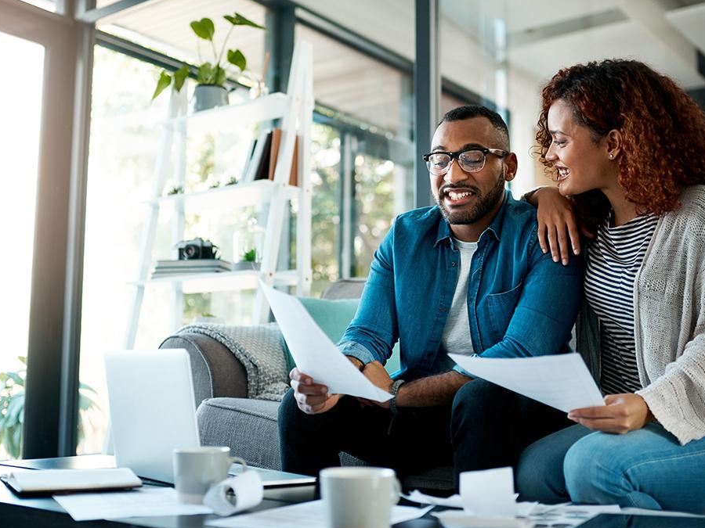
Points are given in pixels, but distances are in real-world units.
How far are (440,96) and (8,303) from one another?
76.7 inches

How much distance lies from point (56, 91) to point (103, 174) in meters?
0.41

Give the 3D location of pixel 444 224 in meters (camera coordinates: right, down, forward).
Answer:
(0.20, -0.09, 1.87)

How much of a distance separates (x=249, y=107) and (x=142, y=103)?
2.57 ft

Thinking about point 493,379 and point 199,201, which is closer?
point 493,379

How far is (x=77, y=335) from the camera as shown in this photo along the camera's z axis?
365 centimetres

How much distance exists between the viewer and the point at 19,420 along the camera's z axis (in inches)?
140

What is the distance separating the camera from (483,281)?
177 cm

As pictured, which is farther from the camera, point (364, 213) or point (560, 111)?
point (364, 213)

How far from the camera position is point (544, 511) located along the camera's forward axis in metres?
1.01

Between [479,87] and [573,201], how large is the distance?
50.6 inches

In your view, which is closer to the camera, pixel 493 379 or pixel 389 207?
pixel 493 379

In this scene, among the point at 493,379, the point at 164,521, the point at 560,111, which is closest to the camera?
the point at 164,521

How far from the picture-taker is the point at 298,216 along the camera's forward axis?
3143 mm

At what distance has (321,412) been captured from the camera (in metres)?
1.61

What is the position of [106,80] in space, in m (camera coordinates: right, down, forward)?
(-1.08, -0.81, 3.79)

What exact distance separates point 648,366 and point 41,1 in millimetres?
3192

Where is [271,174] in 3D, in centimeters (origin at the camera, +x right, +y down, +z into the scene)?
(-29, -32, 311)

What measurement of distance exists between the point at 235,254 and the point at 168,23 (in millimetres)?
1156

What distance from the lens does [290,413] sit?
1.62 m

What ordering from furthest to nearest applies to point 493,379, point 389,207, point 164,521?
point 389,207, point 493,379, point 164,521

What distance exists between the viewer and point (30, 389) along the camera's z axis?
3589mm

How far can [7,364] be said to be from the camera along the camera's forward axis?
11.5 ft
